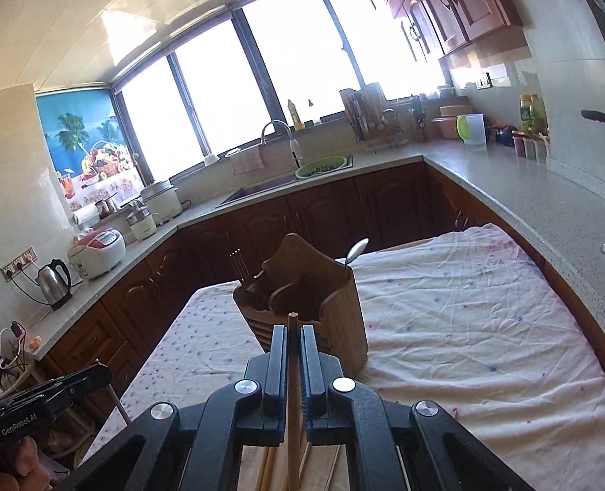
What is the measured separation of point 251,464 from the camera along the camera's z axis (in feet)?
0.77

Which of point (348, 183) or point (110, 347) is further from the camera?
point (348, 183)

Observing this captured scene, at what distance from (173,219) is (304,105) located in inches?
47.25

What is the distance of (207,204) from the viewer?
1771mm

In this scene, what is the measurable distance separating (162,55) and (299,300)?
2.44 m

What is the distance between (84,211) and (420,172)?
2.02 metres

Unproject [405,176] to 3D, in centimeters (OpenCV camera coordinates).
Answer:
(49.0, -33.2, 120.3)

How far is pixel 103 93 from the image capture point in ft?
5.57

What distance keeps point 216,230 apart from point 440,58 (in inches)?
61.02

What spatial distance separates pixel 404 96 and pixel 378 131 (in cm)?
50.2

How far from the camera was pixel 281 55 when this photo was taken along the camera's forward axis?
1645mm

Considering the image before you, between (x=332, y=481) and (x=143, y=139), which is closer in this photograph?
(x=332, y=481)

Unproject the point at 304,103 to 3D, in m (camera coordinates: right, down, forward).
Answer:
(0.023, -0.981, 1.698)

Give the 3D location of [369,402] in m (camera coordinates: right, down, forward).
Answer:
(0.020, 0.044, 0.067)

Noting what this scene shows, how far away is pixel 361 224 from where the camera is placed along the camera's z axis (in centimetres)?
135.9

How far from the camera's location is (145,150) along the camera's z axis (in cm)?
210.8

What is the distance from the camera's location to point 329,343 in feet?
0.90

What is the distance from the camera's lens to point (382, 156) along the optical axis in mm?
1334

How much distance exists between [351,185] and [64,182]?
74.60 inches

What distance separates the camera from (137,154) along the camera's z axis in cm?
206.8

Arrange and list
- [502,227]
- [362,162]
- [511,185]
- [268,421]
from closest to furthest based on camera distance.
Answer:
[268,421]
[502,227]
[511,185]
[362,162]

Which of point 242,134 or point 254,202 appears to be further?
point 242,134

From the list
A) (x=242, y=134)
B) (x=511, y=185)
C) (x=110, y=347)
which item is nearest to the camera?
(x=511, y=185)
